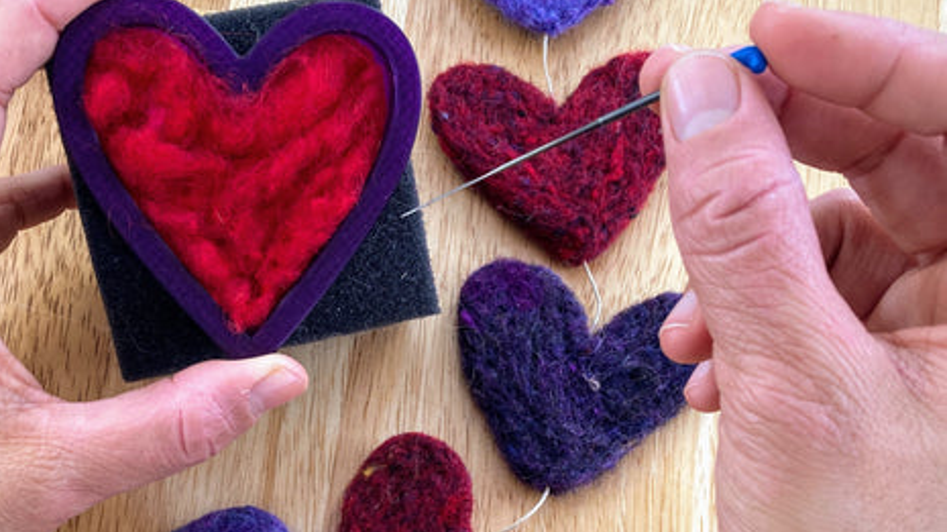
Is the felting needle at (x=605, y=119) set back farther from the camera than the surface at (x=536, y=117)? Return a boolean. False
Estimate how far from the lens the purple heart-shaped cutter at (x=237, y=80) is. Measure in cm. Around 31.7 centimeters
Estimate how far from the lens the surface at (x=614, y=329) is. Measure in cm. Around 37.2 centimeters
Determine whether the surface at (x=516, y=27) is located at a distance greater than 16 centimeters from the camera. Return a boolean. True
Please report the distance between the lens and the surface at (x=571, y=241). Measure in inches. Around 14.6 inches
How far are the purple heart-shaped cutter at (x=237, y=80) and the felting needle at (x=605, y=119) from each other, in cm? Around 7.3 centimeters
